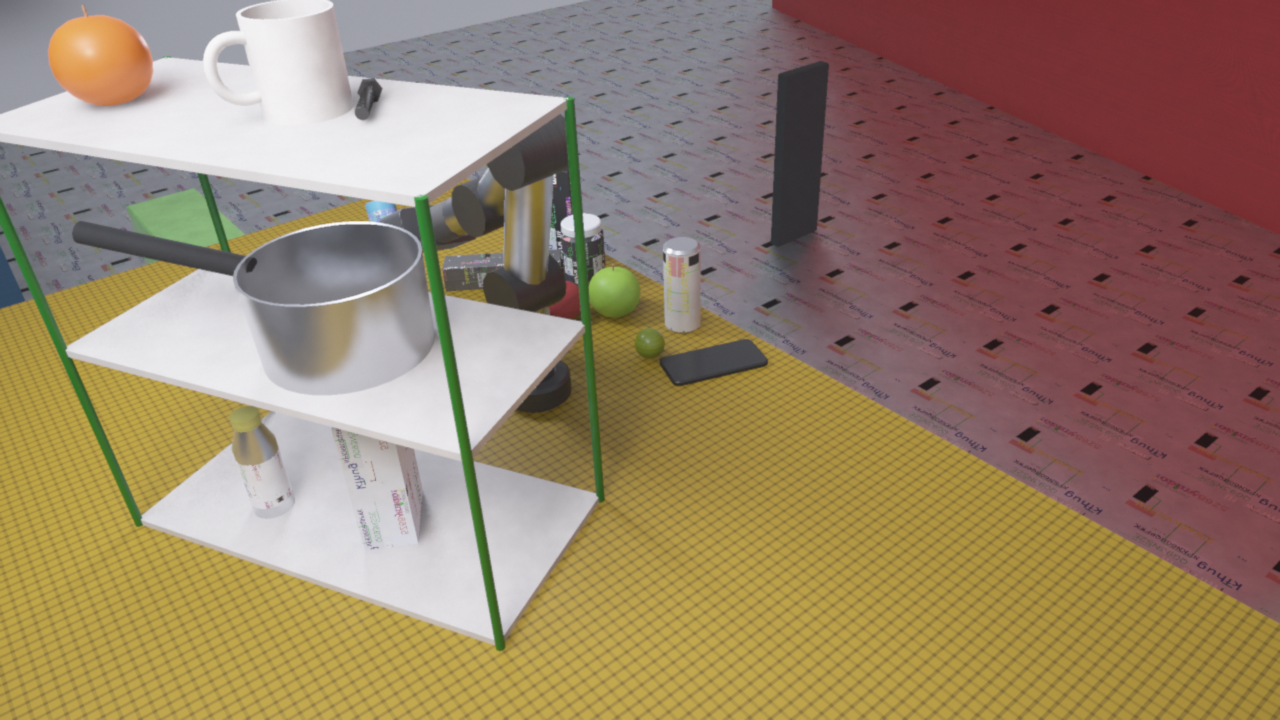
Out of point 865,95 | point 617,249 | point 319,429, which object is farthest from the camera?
point 865,95

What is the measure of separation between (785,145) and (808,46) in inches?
101.04

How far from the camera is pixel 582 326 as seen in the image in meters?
0.937

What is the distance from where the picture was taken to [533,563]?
0.981 m

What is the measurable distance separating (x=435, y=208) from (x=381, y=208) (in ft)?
0.442

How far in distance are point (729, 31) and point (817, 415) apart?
16.010 feet

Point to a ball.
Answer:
(649, 343)

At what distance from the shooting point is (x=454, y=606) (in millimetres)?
936

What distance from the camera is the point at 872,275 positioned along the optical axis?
3.001 metres

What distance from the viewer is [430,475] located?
43.61 inches

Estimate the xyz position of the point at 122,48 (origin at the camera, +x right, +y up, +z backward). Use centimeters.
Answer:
(-44.9, 27.0, -81.1)

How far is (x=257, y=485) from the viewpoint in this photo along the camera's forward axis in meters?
1.028

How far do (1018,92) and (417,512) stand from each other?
3892mm

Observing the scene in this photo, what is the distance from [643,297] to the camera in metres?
1.464

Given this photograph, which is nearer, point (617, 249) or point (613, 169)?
point (617, 249)

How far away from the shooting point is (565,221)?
1456 mm

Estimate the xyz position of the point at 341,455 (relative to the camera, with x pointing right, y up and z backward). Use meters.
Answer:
(-0.299, -0.095, -0.935)

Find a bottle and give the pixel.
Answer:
(260, 464)

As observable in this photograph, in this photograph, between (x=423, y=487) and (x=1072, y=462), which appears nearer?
(x=423, y=487)
